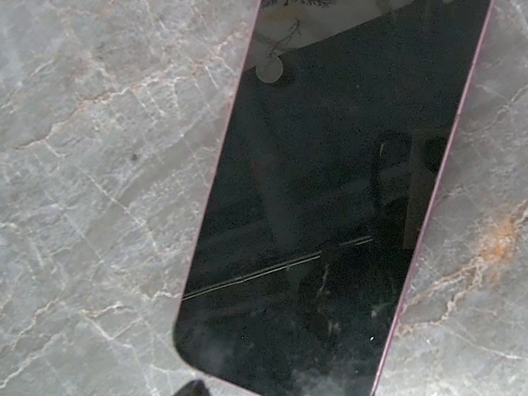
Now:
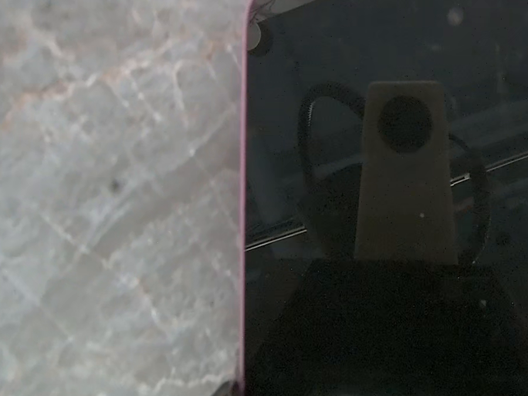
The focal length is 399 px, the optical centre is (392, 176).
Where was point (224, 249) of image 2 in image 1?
[200, 200]
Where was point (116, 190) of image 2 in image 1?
[135, 160]
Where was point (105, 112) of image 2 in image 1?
[131, 110]
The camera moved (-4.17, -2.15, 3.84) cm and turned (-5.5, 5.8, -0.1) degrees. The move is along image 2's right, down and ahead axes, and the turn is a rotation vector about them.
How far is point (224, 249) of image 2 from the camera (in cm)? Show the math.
Match in image 1: (200, 200)
Lens distortion: small
Without the rotation = (200, 200) rotated by (5.5, -5.8, 0.1) degrees = (148, 162)
Parallax in y = 162 − 249 = -87 px
Pixels from centre = 162 − 176 = -14 px
Depth = (focal length × move down − pixels from centre × move ahead) / parallax = (399 × (-2.15) − (-14) × 3.84) / (-87) = (-857.85 − (-53.76)) / (-87) = -804.09 / (-87) = 9.2 cm
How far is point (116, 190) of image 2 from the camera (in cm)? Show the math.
Match in image 1: (135, 160)
Lens distortion: small
Without the rotation = (135, 160) rotated by (5.5, -5.8, 0.1) degrees = (71, 118)
Parallax in y = 118 − 190 = -72 px
Pixels from centre = 118 − 176 = -58 px
Depth = (focal length × move down − pixels from centre × move ahead) / parallax = (399 × (-2.15) − (-58) × 3.84) / (-72) = (-857.85 − (-222.72)) / (-72) = -635.13 / (-72) = 8.8 cm
